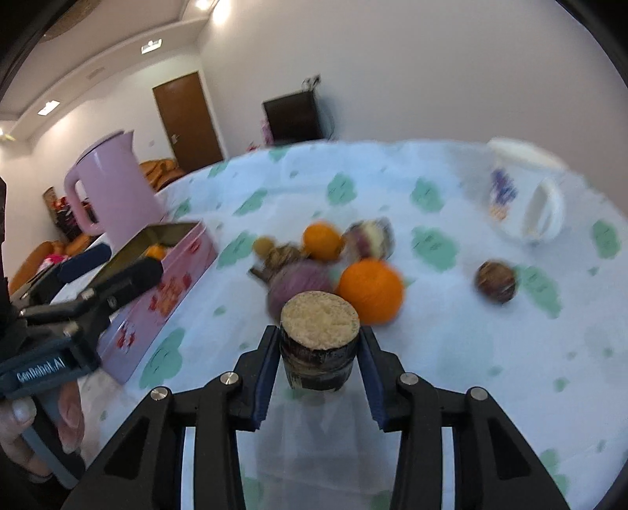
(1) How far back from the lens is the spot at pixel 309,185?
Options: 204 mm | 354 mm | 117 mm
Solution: 354 mm
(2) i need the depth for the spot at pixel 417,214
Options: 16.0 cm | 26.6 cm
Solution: 26.6 cm
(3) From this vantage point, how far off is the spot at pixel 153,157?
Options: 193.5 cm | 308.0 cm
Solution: 308.0 cm
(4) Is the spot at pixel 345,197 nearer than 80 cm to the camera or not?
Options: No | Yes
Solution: Yes
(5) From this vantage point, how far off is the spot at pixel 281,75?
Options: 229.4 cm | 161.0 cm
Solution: 161.0 cm
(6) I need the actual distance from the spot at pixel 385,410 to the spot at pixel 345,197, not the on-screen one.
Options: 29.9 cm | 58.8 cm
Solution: 29.9 cm
